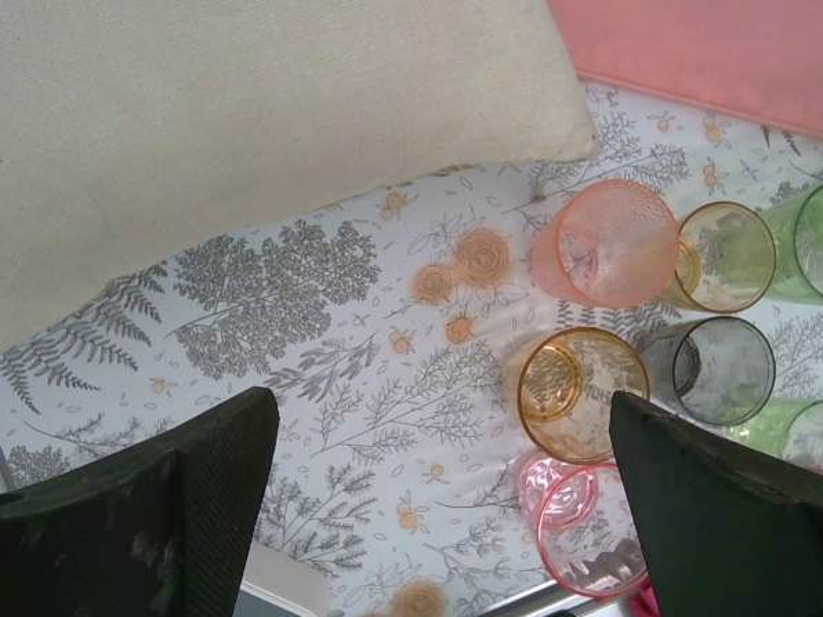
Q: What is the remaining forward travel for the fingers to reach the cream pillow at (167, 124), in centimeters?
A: approx. 15.8 cm
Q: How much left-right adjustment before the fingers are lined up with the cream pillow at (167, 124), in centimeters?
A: left: 13.2 cm
